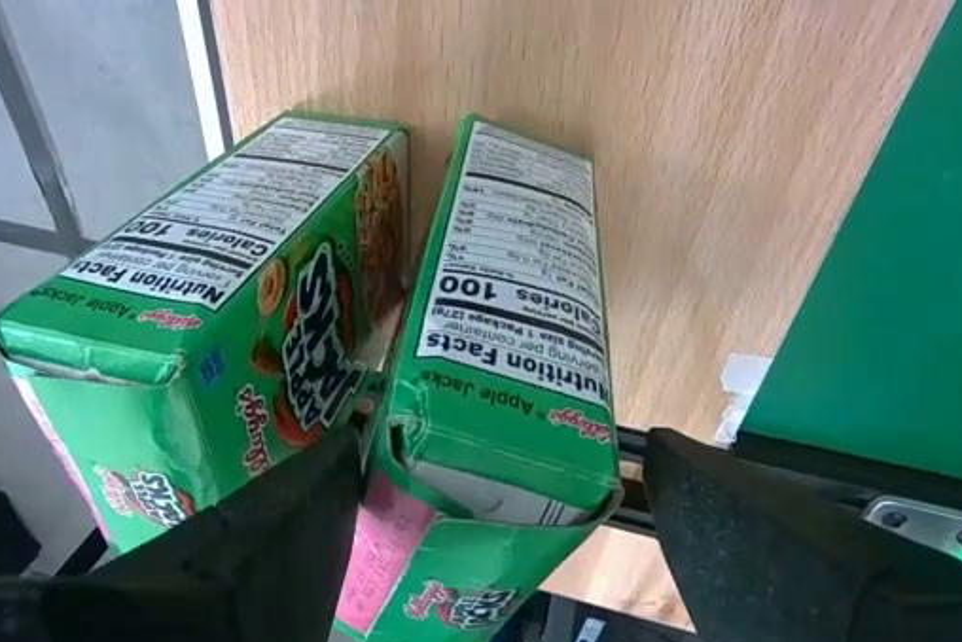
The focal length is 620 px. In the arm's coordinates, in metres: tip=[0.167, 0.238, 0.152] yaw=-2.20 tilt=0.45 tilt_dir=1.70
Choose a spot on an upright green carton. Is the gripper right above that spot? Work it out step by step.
Upright green carton: pixel (512, 341)
Going straight down, the gripper lands at: (505, 453)
Gap right in the image ≈ -0.003 m
Gap up in the image ≈ 0.018 m
Image right, in the arm's axes = (cos(yaw), sin(yaw)) = (cos(-2.20), sin(-2.20)) = (-0.589, -0.808)
Image up, in the arm's axes = (-sin(yaw), cos(yaw)) = (0.808, -0.589)
Move = gap right × image right + gap up × image up = -0.003 × (-0.589, -0.808) + 0.018 × (0.808, -0.589) = (0.016, -0.008) m
Goal = tip + move = (0.167, 0.238) + (0.016, -0.008) = (0.183, 0.230) m
Distance to move = √(0.016² + (-0.008)²) = 0.018 m
Lined up (within 0.02 m)? 0.018 < 0.02, so yes
